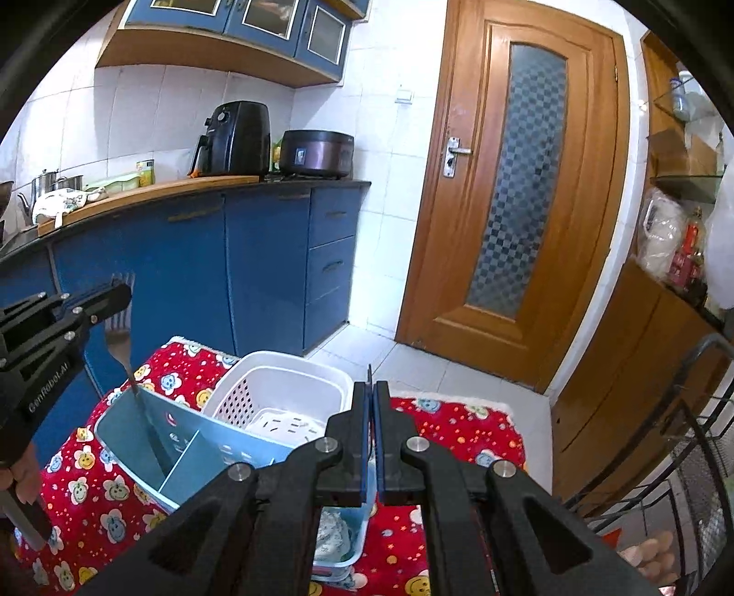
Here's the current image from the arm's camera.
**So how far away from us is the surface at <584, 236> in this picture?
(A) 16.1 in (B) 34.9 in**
B

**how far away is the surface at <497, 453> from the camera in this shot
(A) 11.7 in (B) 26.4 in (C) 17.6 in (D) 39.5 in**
A

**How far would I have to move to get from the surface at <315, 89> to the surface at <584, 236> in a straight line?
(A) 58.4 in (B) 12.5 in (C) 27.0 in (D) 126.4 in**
A

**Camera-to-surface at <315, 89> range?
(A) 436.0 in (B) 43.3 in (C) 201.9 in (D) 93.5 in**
B

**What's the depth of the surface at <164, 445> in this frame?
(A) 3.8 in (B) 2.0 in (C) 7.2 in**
C

